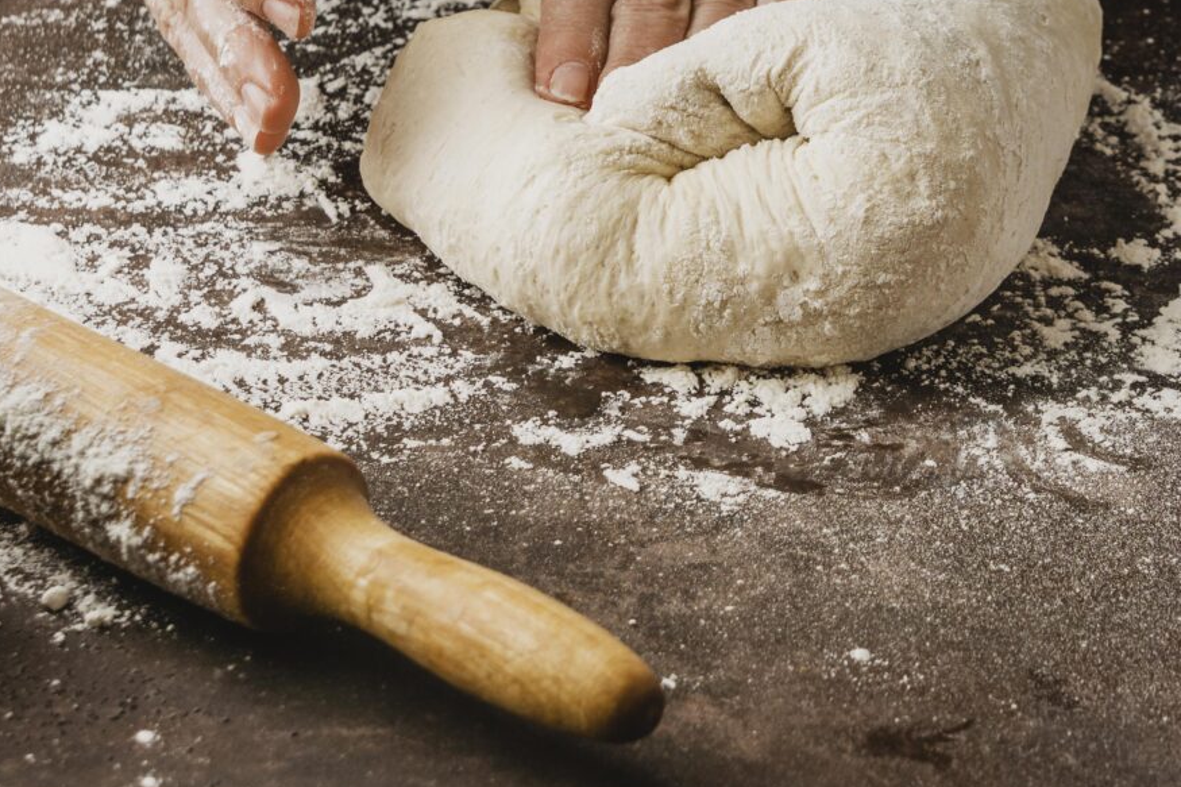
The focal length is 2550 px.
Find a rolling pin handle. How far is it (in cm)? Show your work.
Pixel: (448, 614)
Edge pixels: (266, 519), (656, 722)
Apparent size = √((656 - 266)² + (722 - 519)²) = 440 px
Actual size ≈ 9.8 cm
Distance from the camera = focal length × actual size / apparent size = 2550 × 9.8 / 440 = 56.8 cm
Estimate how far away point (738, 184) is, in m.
0.703
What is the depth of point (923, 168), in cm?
68.8
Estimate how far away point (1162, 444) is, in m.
0.675
